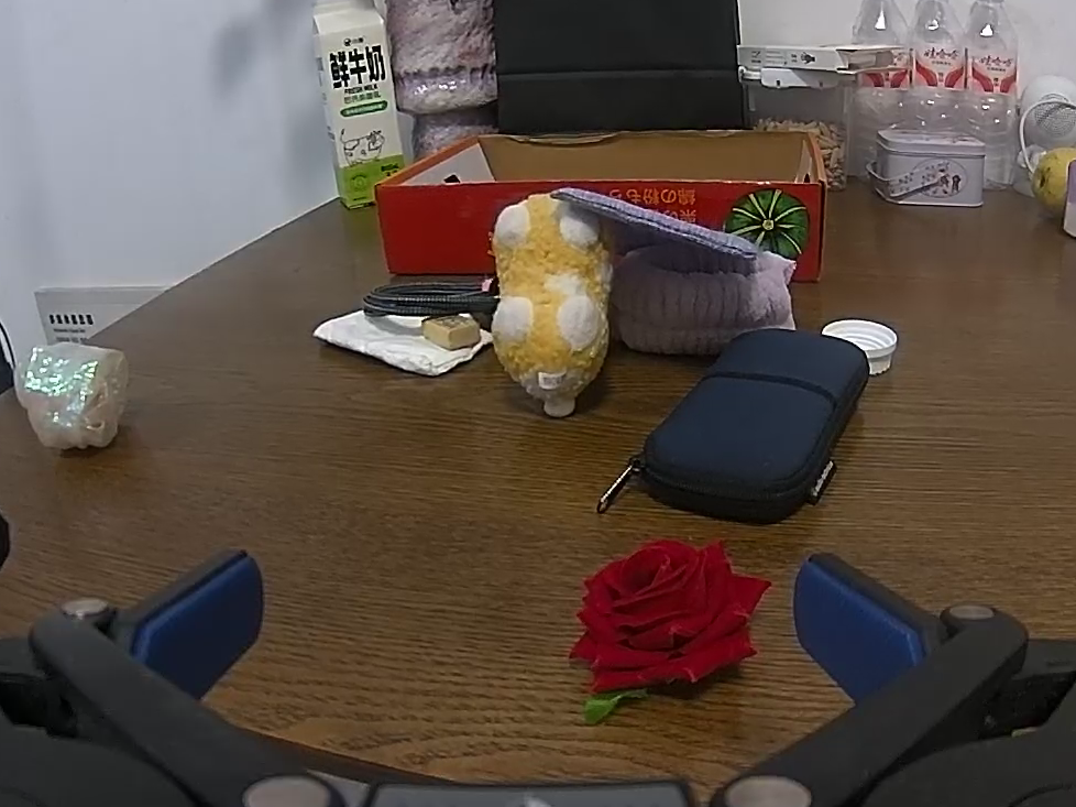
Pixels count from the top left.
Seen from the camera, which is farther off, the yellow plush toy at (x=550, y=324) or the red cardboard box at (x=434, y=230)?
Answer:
red cardboard box
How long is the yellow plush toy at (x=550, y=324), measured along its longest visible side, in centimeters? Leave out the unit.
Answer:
10.6
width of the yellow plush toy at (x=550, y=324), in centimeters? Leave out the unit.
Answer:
5.1
